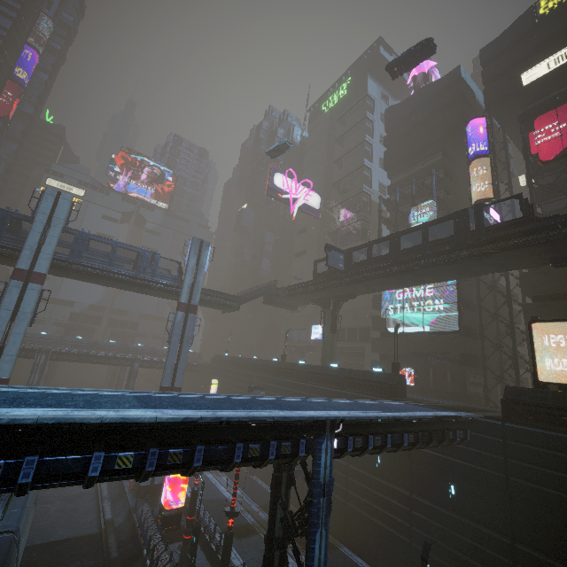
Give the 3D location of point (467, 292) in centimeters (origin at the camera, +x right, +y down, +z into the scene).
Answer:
(2040, 103, 3145)

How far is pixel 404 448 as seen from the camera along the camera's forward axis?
14.7 metres

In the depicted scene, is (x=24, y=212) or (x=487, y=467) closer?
(x=487, y=467)

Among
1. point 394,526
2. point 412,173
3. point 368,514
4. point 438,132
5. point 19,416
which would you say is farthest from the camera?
point 412,173

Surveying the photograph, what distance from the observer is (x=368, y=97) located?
61.8 meters

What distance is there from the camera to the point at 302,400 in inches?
585

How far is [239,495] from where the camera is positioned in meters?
30.0

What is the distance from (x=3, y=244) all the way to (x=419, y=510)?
39.2m

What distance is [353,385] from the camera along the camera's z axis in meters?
27.2

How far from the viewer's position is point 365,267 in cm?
2925

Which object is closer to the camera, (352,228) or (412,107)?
(412,107)

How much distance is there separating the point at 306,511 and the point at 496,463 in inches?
522

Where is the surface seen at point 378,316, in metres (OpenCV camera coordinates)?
(13.13, 4.58, 39.09)

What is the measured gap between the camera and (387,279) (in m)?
28.8

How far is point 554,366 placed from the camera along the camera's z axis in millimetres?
24562

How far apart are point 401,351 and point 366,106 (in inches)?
2102

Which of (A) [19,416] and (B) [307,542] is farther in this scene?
(B) [307,542]

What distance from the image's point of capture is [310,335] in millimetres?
56625

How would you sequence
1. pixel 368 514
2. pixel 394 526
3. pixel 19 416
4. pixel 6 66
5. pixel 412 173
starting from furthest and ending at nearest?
1. pixel 6 66
2. pixel 412 173
3. pixel 368 514
4. pixel 394 526
5. pixel 19 416

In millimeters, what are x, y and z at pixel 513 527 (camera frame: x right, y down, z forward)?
(12848, 13640, 15844)

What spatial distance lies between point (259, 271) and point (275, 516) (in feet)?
210

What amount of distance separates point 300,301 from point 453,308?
66.0 ft

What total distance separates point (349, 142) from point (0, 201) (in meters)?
90.1
